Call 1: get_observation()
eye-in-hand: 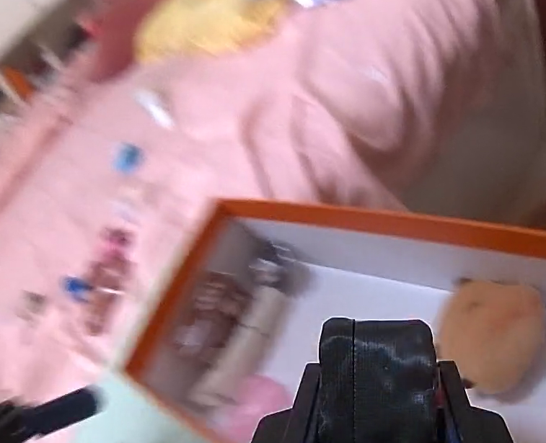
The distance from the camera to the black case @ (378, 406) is 3.8 inches.
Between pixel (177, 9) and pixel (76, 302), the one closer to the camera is pixel (76, 302).
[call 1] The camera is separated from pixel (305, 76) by 22.3 inches.
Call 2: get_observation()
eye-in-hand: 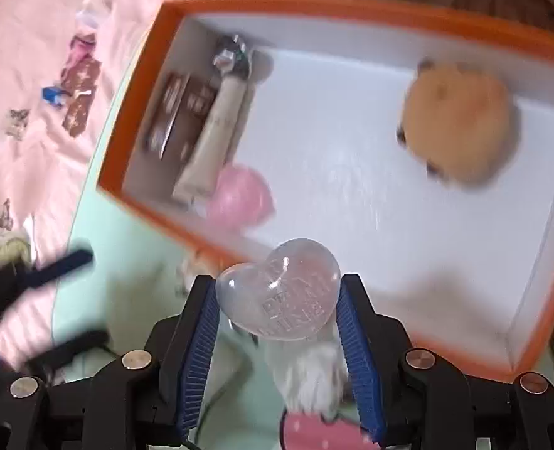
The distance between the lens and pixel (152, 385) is 3.1 inches.
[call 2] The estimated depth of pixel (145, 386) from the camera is 3.0 inches.
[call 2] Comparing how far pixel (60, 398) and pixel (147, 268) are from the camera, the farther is pixel (147, 268).
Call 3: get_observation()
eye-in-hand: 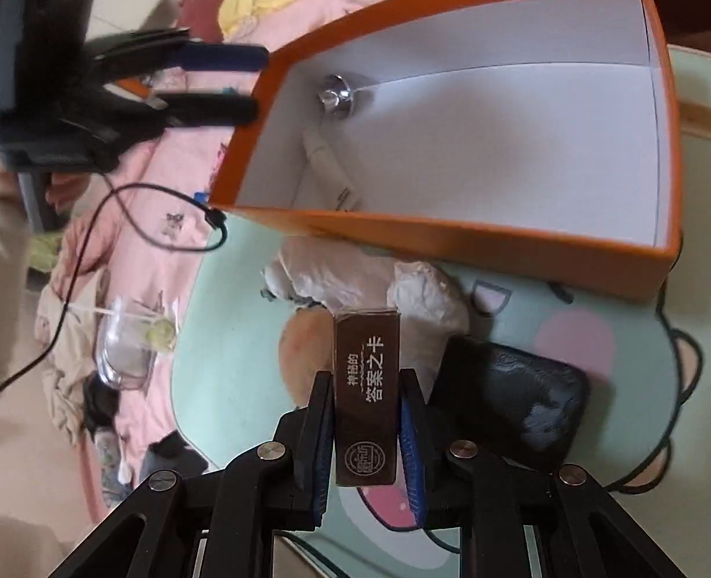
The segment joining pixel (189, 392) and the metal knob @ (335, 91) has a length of 12.5 inches.
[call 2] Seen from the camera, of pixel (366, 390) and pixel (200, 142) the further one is pixel (200, 142).
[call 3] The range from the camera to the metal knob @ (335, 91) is 9.6 inches.
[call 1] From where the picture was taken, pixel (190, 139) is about 24.8 inches away.
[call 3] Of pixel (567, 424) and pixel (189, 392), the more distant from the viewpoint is pixel (189, 392).
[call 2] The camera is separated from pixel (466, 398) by 2.6 inches.
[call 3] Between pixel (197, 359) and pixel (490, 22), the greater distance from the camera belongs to pixel (197, 359).
